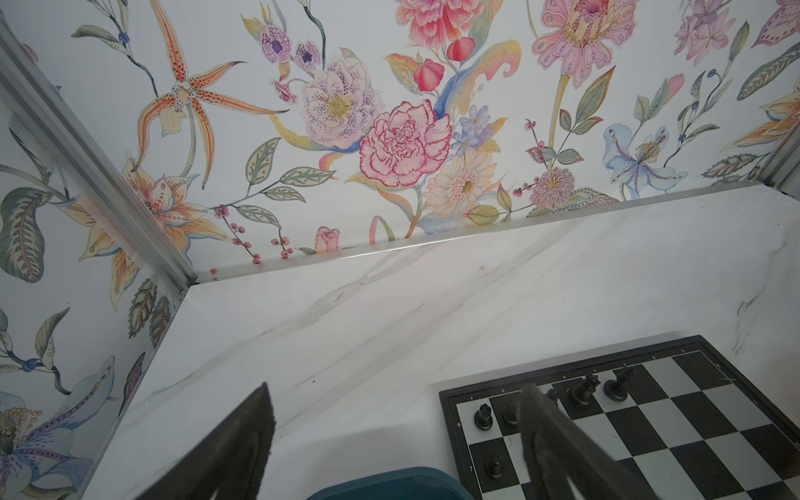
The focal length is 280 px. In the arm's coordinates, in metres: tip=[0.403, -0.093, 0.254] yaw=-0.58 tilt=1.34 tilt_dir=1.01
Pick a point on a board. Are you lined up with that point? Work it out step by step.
Board: pixel (696, 431)
Going straight down, the gripper lands: below the picture
Error right in the picture ≈ 0.267 m
Error up in the picture ≈ 0.054 m
Picture right, in the arm's axes = (cos(yaw), sin(yaw)) = (cos(-0.58), sin(-0.58)) = (0.836, -0.548)
Picture up, in the arm's axes = (-sin(yaw), cos(yaw)) = (0.548, 0.836)
Move = error right × picture right + error up × picture up = 0.267 × (0.836, -0.548) + 0.054 × (0.548, 0.836) = (0.253, -0.101) m
New position = tip + move = (0.403, -0.093) + (0.253, -0.101) = (0.656, -0.194) m
Distance to move = √(0.253² + (-0.101)²) = 0.272 m
Lined up (within 0.02 m)? 0.272 ≥ 0.02, so no
